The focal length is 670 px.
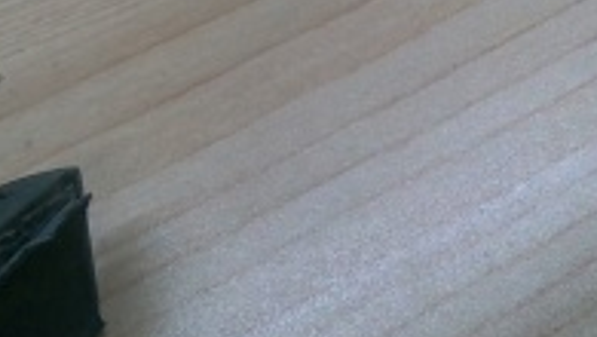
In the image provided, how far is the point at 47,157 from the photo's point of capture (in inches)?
4.44

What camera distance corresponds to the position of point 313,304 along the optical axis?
0.327ft

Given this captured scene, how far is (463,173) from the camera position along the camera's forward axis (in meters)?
0.106

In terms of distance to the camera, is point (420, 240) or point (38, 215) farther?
point (420, 240)

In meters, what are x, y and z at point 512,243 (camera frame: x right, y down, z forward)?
(0.033, 0.012, 0.101)

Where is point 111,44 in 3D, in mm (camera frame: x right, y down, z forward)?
(-33, -22, 121)

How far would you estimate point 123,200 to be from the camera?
109 millimetres

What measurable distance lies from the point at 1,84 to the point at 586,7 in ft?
0.346

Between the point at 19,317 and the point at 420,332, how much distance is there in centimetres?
5.4

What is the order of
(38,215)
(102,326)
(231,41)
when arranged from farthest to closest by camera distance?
(231,41) > (102,326) > (38,215)

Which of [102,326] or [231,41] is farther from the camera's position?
[231,41]

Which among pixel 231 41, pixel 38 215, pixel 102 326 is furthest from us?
pixel 231 41

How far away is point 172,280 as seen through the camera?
0.338 ft

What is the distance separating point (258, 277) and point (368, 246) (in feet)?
0.057

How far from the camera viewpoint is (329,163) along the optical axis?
0.109 m

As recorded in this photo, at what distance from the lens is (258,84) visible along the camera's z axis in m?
0.116

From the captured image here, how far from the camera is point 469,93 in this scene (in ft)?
0.367

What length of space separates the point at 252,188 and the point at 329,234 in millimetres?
15

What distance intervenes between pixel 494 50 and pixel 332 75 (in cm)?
2.9

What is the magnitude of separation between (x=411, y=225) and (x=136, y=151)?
4.7 centimetres

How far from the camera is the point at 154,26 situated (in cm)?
12.2

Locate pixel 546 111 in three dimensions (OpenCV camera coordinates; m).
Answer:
(0.042, -0.010, 0.110)

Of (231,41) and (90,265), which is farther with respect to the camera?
(231,41)
